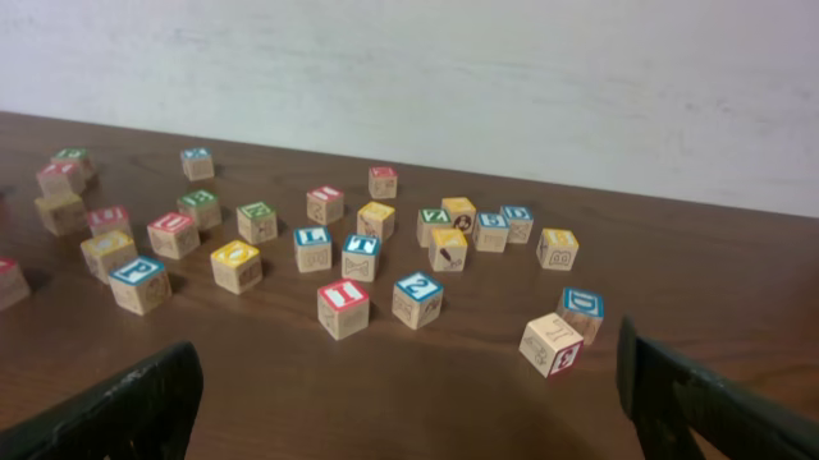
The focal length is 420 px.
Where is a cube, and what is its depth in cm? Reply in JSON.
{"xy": [342, 295], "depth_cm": 31.7}
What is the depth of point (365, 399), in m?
0.278
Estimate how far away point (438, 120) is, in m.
0.589
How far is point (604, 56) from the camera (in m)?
0.520
